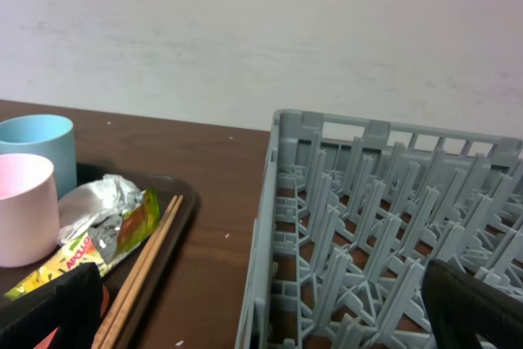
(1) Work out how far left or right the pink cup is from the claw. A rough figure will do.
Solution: 0.19 meters left
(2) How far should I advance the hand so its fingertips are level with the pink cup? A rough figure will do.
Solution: roughly 0.14 meters
